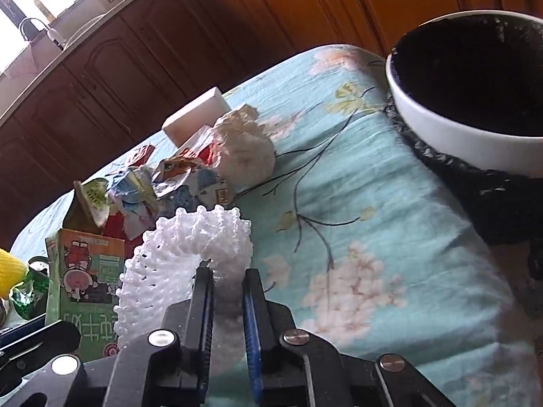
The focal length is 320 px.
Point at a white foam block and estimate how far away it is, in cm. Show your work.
Pixel: (201, 112)
Edge pixels: (167, 136), (224, 99)
Span in pixels = √((224 − 167)² + (136 − 99)²) = 68 px
Physical span ≈ 7.8 cm
Distance from the camera = focal length × physical span ÷ span in pixels = 320 × 7.8 ÷ 68 = 36.7 cm
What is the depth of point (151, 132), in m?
1.48
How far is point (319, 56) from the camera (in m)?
0.35
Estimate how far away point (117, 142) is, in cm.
143.3
